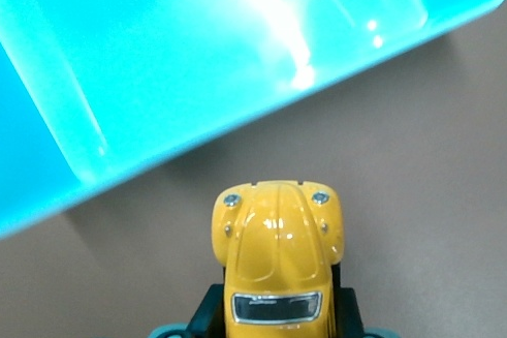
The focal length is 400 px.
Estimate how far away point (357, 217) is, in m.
0.327
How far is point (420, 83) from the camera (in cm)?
31.3
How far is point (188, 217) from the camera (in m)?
0.321
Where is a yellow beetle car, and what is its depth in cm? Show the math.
Pixel: (276, 304)
Opposite edges: (224, 298), (333, 298)
Apparent size = 333 - 224 = 109 px
True size ≈ 3.7 cm
Distance from the camera = focal length × true size / apparent size = 400 × 3.7 / 109 = 13.6 cm
